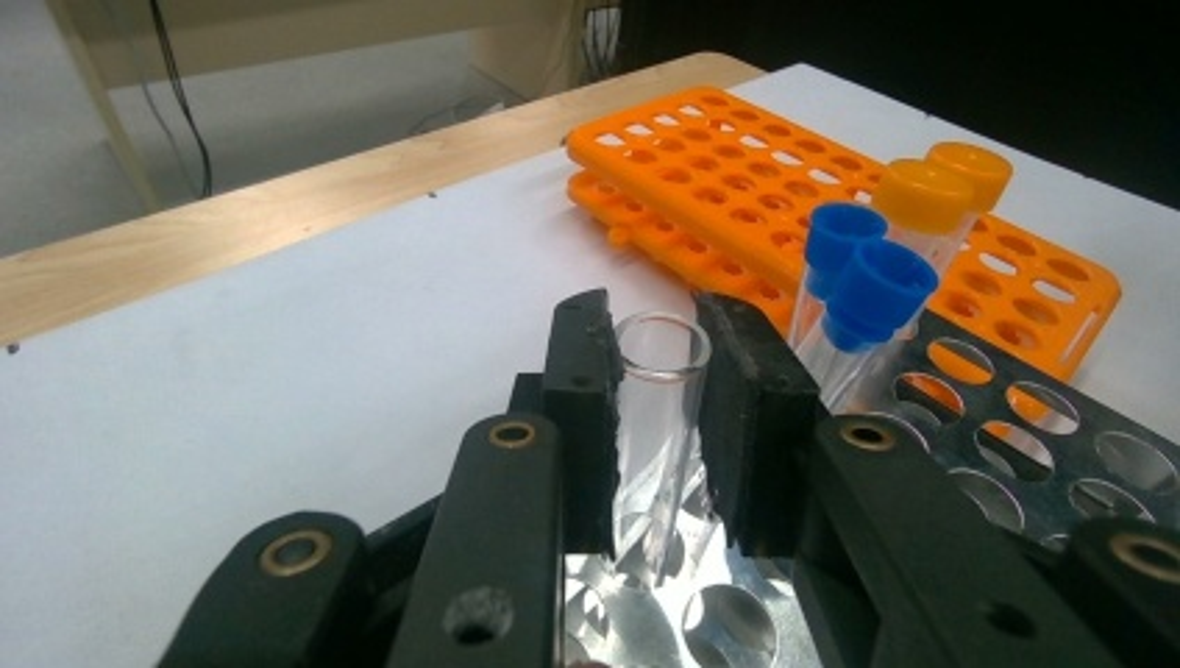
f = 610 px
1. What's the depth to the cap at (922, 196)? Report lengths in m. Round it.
about 0.14 meters
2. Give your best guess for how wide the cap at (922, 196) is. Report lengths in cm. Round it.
about 2 centimeters
